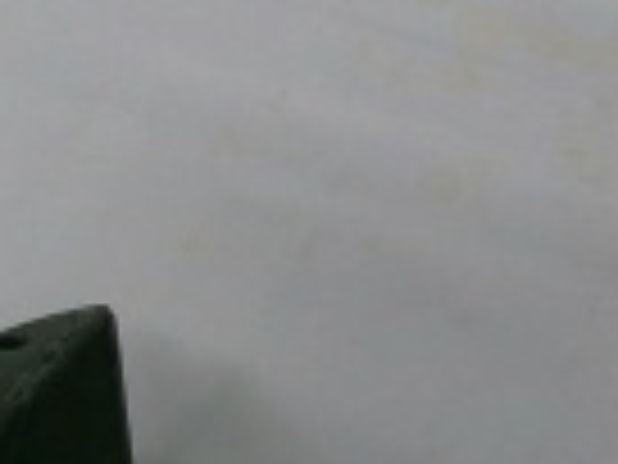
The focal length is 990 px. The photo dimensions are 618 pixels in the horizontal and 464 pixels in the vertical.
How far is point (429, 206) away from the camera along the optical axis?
122mm

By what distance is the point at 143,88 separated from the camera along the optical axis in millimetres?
136

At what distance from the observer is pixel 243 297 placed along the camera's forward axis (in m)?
0.118

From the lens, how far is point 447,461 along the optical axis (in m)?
0.104

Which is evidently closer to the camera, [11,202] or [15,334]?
[15,334]

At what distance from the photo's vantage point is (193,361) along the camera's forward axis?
114 millimetres

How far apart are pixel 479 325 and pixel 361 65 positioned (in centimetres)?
4.1

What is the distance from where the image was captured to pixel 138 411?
0.112m

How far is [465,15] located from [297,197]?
3.7cm

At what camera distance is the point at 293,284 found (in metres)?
0.118

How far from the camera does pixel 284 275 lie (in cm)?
11.9

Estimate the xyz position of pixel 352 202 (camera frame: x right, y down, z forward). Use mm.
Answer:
(6, -3, 123)

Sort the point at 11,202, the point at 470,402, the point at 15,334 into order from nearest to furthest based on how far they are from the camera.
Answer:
the point at 15,334, the point at 470,402, the point at 11,202

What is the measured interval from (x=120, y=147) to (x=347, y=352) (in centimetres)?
4.1

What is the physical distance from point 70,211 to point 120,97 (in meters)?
0.018

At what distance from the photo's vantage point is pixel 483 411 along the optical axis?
10.7 cm

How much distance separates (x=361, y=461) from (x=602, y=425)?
0.027m

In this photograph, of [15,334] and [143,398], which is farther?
[143,398]

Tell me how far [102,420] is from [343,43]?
7.0 cm

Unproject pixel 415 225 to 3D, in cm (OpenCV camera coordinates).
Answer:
(1.3, -0.1, 12.1)

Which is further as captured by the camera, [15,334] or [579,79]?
[579,79]

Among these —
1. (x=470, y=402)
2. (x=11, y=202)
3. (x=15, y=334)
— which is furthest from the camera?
(x=11, y=202)

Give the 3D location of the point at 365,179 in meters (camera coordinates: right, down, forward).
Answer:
(0.007, -0.006, 0.125)
